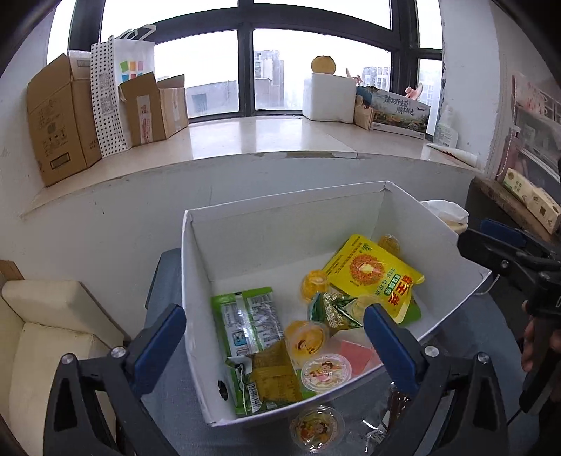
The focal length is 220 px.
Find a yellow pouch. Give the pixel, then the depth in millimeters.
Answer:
(375,274), 254 millimeters

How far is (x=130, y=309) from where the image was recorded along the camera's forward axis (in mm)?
536

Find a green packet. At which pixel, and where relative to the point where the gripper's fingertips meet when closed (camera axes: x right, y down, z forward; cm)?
[245,319], offset (-3.5, 5.2, 10.0)

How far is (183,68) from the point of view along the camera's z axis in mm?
587

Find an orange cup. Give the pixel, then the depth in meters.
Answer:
[307,342], 0.201 meters

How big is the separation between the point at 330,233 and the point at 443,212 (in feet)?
0.606

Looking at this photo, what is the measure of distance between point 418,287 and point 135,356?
330 mm

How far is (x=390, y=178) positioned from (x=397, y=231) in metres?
0.181

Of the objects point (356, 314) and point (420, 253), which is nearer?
point (356, 314)

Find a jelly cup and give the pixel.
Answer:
(317, 426)

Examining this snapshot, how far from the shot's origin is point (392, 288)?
23.4cm

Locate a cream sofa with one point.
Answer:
(42, 337)

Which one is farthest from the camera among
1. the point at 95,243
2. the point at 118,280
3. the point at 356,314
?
the point at 118,280

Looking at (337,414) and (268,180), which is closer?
(337,414)

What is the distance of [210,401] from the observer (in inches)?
3.68

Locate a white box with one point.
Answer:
(196, 281)

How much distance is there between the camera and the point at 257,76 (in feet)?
2.216

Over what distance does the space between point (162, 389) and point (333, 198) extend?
0.312 m

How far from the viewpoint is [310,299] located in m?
0.254

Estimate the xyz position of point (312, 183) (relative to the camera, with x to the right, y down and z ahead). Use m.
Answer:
(0.068, -0.111, 0.390)

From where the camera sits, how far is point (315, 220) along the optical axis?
282 mm

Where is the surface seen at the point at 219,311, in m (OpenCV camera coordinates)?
(-0.068, 0.082, 0.240)

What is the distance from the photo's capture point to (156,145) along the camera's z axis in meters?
0.460
